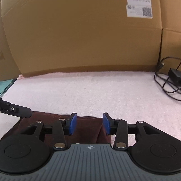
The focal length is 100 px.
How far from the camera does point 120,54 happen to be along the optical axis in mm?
332

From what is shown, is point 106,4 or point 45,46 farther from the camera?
point 45,46

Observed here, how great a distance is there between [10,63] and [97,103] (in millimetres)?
575

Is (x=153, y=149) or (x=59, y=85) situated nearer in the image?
(x=153, y=149)

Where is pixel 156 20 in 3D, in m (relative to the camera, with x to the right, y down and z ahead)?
(0.199, -0.212, 0.212)

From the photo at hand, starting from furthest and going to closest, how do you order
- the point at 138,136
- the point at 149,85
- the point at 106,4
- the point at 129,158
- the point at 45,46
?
the point at 45,46 → the point at 149,85 → the point at 106,4 → the point at 138,136 → the point at 129,158

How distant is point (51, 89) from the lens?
0.364m

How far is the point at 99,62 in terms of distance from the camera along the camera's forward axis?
1.231ft

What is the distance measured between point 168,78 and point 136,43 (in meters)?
0.164

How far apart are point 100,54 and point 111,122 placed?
29.3 cm

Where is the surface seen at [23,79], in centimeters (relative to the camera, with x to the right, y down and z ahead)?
(-37.4, -6.3, 49.4)

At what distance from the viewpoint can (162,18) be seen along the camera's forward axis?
20.0 cm

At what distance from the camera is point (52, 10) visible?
0.256m

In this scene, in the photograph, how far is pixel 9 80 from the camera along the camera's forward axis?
552 mm

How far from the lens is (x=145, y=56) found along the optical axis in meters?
0.311

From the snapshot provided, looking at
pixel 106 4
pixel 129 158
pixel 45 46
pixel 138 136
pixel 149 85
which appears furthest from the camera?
pixel 45 46

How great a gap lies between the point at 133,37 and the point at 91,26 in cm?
13.6

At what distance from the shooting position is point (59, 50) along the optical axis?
36.7 centimetres

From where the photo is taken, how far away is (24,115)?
151 millimetres

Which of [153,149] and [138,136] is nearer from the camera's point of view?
[153,149]

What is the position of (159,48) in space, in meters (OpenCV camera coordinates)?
(0.232, -0.141, 0.273)

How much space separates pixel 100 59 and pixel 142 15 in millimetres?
214

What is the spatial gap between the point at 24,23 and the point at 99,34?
309mm
